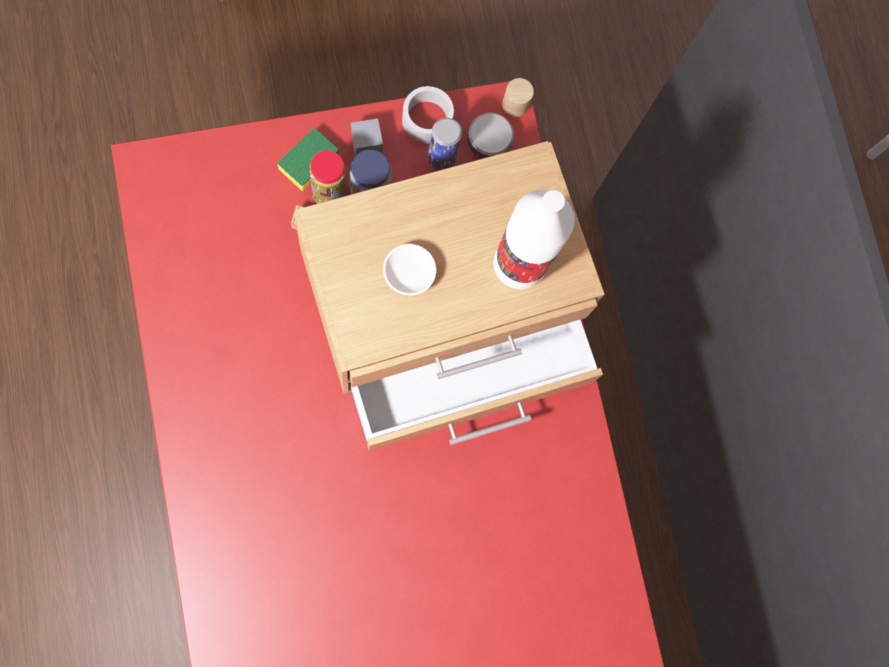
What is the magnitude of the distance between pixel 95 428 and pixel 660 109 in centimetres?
160.1

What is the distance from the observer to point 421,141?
2033 millimetres

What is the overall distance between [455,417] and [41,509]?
1394 mm

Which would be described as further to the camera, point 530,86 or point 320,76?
point 320,76

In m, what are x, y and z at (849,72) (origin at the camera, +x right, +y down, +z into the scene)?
(1.175, -0.758, 3.144)

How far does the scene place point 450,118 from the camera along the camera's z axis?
2.003m

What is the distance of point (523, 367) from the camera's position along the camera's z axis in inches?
76.91

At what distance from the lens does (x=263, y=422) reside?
190.9 cm

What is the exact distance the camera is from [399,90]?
3.025m

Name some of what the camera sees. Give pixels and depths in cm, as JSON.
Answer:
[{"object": "jar", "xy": [327, 176], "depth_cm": 185.7}, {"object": "block", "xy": [367, 135], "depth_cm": 198.1}]

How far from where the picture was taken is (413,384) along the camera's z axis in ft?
6.337

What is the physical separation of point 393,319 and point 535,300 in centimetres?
23.4

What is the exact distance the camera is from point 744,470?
2237mm

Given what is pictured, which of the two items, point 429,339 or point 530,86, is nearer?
point 429,339

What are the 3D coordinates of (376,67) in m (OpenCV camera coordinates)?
(-0.190, -0.746, 3.035)

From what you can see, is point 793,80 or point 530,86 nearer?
point 793,80

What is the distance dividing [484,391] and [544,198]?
1.829 ft

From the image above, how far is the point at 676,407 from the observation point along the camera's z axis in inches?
102.70
